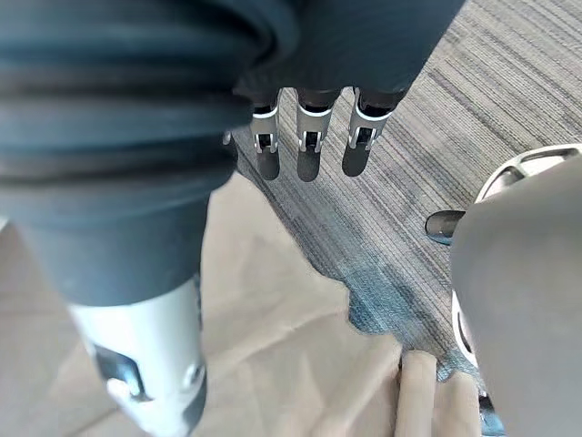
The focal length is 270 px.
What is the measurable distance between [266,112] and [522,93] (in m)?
0.604

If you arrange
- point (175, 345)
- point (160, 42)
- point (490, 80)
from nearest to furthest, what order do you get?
point (160, 42) → point (175, 345) → point (490, 80)

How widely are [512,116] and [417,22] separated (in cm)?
60.9

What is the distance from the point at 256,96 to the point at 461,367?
24.53 inches

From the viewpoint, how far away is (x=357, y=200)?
2.004ft

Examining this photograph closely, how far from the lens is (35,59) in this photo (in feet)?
0.127

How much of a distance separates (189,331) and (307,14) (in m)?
0.078

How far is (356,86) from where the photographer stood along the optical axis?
0.268 feet

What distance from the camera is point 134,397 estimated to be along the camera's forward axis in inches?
2.60

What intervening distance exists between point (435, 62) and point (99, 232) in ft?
2.302

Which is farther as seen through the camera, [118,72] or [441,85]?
[441,85]

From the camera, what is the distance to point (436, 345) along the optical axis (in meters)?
0.539

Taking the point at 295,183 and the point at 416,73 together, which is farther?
the point at 295,183

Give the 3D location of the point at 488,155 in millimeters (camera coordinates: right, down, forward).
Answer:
(383, -139, 514)

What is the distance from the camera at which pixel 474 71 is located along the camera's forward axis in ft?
1.739

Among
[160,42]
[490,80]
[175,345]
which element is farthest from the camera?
[490,80]

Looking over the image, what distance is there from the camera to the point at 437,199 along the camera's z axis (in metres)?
0.546

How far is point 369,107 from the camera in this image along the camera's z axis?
0.122 metres

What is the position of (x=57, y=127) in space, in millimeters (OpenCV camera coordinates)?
(-36, -16, 43)

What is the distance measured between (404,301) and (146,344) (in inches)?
23.10

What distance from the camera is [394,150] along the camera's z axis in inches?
22.99

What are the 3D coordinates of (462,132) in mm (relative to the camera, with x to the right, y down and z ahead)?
(346, -188, 533)

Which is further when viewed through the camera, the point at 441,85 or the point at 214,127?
the point at 441,85
